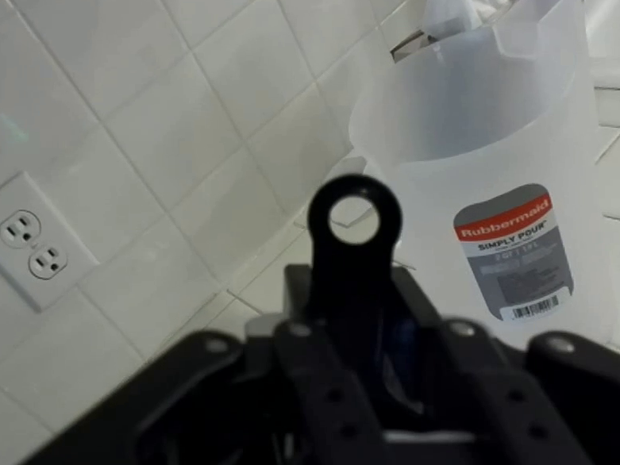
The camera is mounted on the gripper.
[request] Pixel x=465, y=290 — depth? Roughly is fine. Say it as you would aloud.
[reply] fourteen inches
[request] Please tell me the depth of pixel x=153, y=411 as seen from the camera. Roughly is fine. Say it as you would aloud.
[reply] four inches
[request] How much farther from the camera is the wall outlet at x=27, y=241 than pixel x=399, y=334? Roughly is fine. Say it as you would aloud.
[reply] thirteen inches
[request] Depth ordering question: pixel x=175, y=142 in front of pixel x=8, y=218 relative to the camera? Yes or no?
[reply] no
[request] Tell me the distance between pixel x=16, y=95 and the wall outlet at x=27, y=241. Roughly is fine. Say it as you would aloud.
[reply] five inches
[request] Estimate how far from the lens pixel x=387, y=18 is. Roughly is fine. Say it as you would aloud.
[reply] twenty-eight inches
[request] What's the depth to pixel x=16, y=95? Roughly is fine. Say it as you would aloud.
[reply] eighteen inches
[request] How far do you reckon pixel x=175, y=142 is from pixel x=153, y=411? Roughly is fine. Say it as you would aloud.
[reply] nineteen inches
